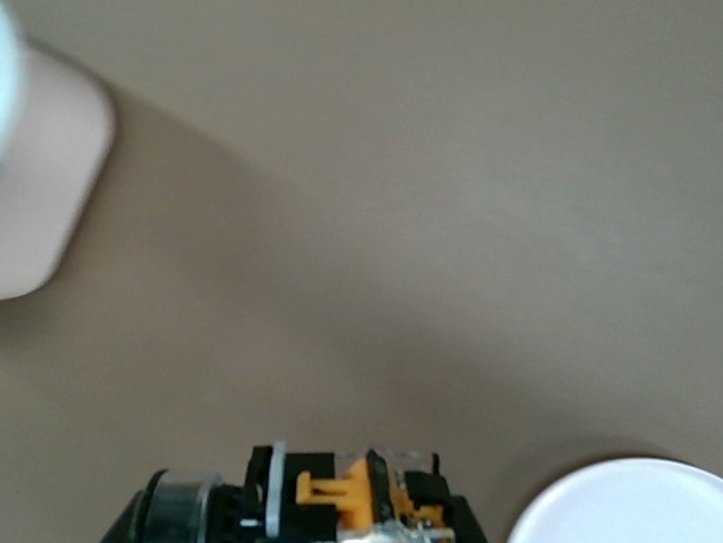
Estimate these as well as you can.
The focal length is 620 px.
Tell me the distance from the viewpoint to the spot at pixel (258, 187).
48.0 centimetres.
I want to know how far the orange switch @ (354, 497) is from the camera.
13.2 centimetres.
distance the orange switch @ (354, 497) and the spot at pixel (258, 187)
37.4 centimetres.
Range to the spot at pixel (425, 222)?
45.2 centimetres.
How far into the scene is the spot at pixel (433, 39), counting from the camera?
45.2 centimetres.
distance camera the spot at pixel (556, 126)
43.3 centimetres.
